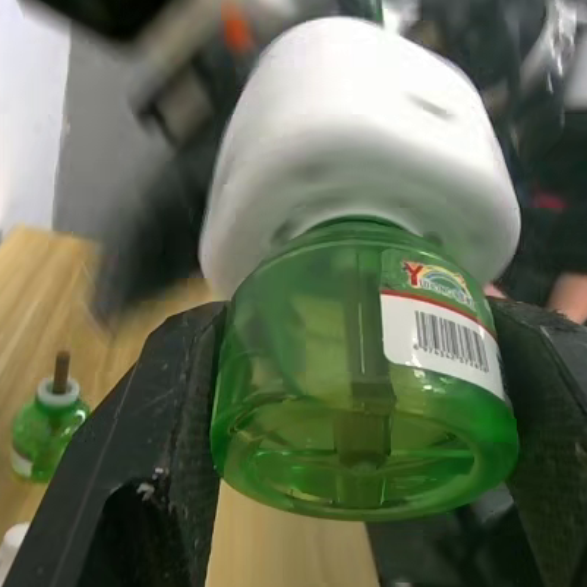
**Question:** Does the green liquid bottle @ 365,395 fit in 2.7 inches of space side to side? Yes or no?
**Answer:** Yes.

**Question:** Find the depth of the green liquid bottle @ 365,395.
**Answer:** 2.5 inches.

